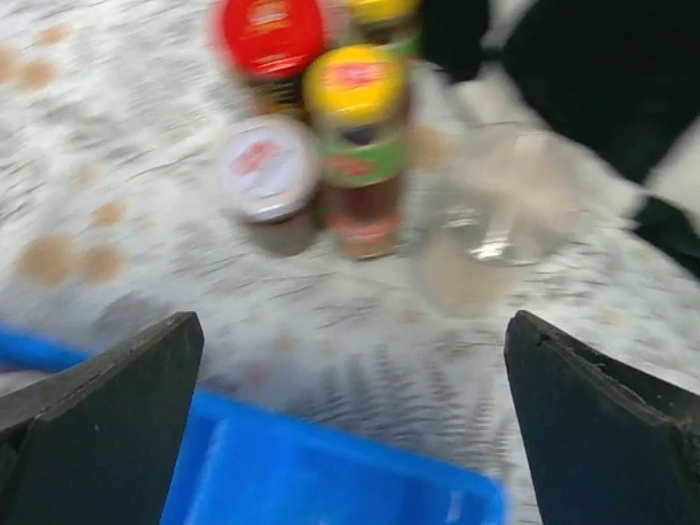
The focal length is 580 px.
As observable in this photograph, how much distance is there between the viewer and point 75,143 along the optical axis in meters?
0.447

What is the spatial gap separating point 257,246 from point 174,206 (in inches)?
3.02

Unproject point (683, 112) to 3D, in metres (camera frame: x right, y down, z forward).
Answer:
(0.171, -0.077, 0.292)

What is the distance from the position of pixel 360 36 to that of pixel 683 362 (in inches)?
11.82

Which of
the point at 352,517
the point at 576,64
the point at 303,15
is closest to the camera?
the point at 303,15

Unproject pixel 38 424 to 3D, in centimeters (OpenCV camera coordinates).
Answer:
(-4.3, 2.2, 8.0)

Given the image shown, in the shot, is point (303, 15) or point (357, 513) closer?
point (303, 15)

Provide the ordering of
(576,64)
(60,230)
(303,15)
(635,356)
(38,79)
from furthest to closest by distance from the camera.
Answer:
(38,79)
(60,230)
(635,356)
(576,64)
(303,15)

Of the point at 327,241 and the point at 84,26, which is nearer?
the point at 327,241

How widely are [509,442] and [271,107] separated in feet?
0.849

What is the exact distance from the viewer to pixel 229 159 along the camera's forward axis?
1.088 feet

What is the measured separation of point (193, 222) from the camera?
1.393ft

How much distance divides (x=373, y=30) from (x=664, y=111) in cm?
16.1

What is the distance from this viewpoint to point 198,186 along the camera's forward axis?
0.433 meters

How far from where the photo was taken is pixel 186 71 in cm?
46.1

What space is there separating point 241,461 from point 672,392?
0.324 meters

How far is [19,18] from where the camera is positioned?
482mm

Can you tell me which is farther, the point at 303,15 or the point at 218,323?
the point at 218,323

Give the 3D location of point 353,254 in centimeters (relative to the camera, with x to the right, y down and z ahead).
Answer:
(0.2, -0.6, 39.2)

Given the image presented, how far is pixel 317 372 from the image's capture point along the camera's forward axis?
1.285 ft

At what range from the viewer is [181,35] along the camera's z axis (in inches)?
18.51

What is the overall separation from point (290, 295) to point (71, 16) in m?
0.309

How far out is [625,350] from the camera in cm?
38.7
